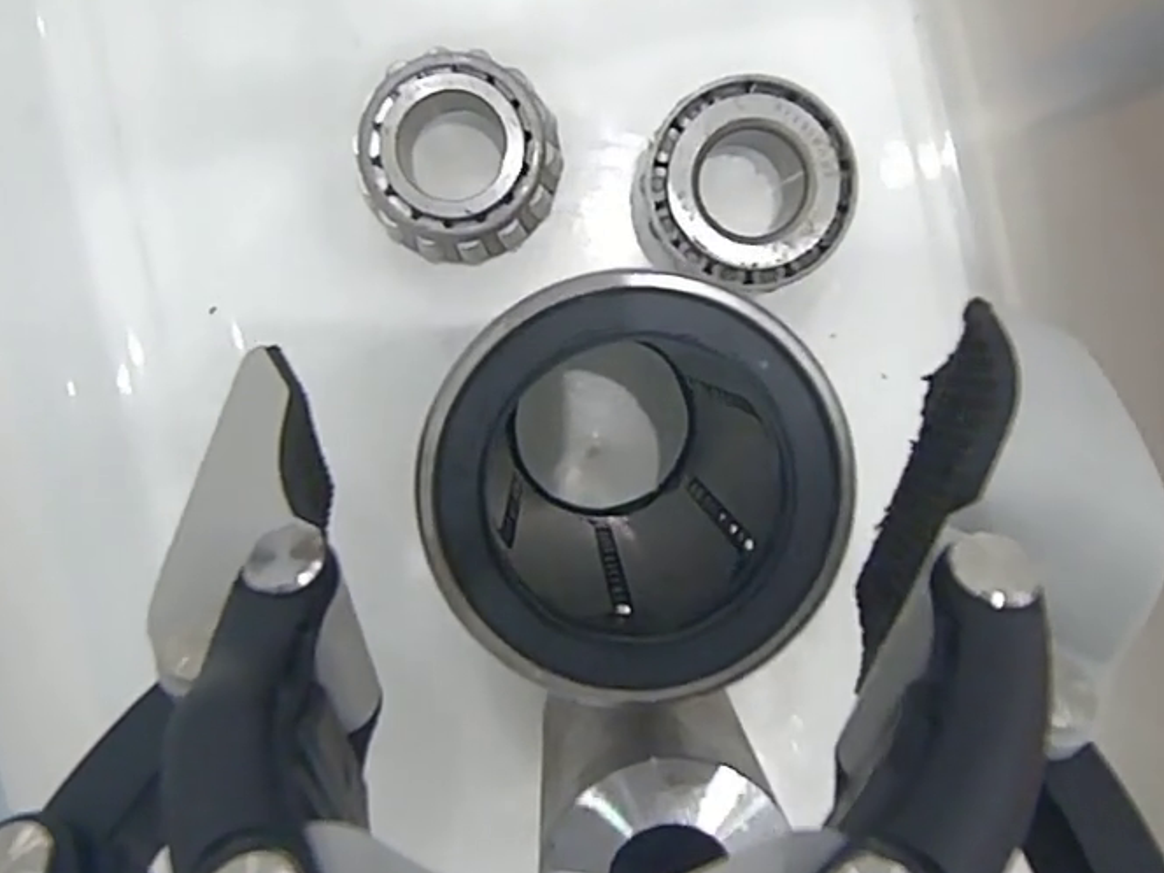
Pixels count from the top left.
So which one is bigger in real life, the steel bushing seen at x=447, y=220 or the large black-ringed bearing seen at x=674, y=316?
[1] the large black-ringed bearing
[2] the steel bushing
[1]

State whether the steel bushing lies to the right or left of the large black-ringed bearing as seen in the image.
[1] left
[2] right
[1]

